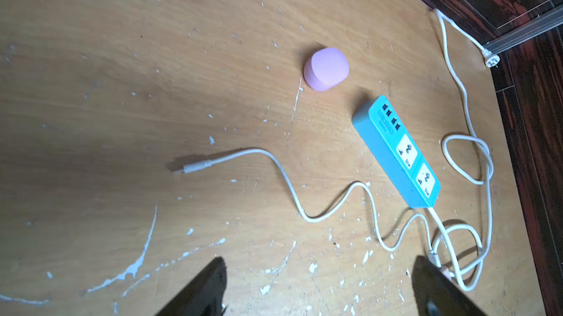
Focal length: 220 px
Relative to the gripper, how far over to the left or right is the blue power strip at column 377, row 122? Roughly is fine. Should be 0.08 m to the right.
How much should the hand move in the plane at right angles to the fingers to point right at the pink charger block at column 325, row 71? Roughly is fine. I'd say 0.01 m to the right and 0.04 m up.
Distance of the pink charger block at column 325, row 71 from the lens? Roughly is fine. 0.25 m or so.
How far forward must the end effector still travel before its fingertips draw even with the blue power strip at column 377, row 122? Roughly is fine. The blue power strip at column 377, row 122: 0.19 m.
